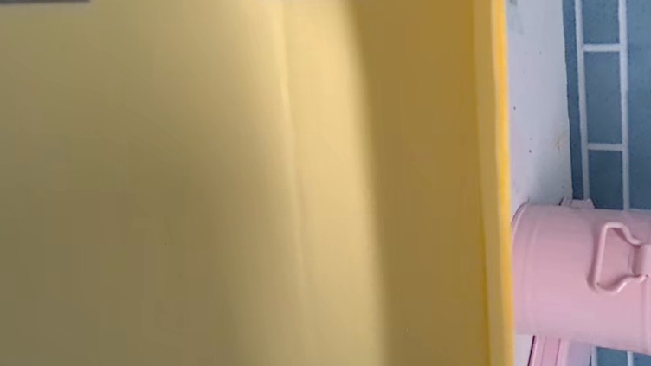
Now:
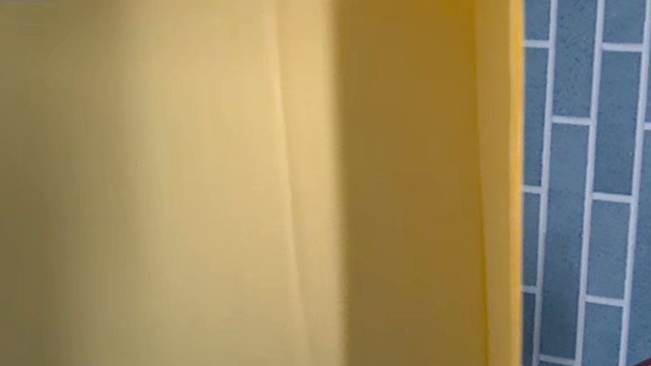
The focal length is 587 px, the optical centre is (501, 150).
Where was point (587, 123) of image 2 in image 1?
out of view
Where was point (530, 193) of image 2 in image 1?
[608, 56]
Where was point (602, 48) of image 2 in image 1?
out of view
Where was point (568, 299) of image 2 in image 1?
out of view
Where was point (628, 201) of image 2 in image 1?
out of view
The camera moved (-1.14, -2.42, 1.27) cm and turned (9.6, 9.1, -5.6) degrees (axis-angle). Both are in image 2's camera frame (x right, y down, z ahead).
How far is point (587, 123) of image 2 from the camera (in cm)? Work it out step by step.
In image 1: out of view, so can't triangulate
Depth by eye ≈ 53.0 cm
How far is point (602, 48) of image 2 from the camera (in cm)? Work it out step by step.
In image 1: out of view, so can't triangulate
Depth by eye ≈ 51.8 cm
